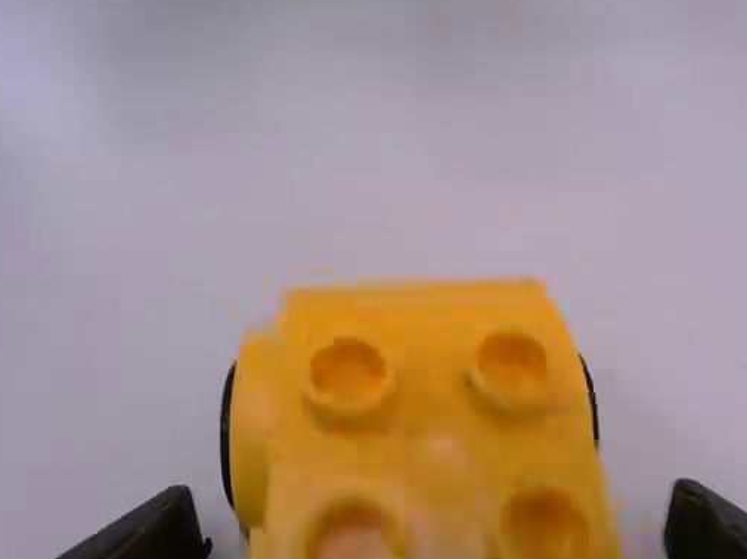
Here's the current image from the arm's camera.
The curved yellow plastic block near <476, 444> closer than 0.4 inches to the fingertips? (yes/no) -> no
